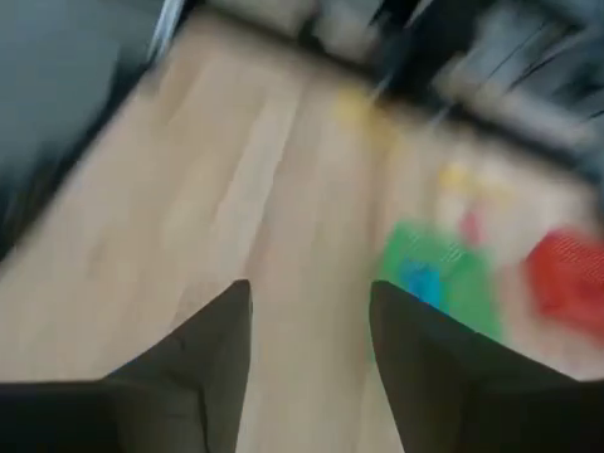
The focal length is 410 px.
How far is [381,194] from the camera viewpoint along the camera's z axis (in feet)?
1.803

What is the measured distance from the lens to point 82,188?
39.4 cm

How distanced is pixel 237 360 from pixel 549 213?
0.708m

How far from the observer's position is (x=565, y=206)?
2.257ft

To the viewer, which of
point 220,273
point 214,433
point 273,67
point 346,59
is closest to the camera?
point 214,433

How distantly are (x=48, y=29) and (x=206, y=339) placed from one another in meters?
0.607

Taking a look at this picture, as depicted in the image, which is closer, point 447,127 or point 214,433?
point 214,433

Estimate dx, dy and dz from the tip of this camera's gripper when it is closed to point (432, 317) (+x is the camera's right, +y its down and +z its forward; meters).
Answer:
(0.023, -0.001, -0.027)

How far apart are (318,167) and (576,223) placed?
444 millimetres

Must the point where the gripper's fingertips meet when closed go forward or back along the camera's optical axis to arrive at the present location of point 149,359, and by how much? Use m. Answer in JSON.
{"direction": "back", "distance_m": 0.047}

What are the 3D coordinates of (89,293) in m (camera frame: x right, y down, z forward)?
(-0.185, 0.059, 0.341)

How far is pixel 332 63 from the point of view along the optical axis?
0.668 metres

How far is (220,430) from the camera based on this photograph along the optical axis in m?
0.069

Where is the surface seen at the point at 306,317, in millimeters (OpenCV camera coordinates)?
(4, 91, 407)

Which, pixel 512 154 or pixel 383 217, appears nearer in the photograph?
pixel 383 217

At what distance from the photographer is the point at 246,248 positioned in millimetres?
426

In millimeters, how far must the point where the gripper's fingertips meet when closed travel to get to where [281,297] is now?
305

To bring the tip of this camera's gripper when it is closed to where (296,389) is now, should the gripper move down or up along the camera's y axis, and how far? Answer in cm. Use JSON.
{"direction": "down", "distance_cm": 12.7}

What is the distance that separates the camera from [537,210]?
656 millimetres

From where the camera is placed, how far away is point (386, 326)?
0.092 metres

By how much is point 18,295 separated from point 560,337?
59.2 centimetres

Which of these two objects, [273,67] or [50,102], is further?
[273,67]

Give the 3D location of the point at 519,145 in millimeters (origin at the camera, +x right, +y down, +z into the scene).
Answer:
(375, -141, 728)

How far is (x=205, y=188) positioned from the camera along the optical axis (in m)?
0.451

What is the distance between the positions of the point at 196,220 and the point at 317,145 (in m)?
0.218

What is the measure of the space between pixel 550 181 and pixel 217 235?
1.963ft

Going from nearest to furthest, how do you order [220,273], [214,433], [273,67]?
[214,433], [220,273], [273,67]
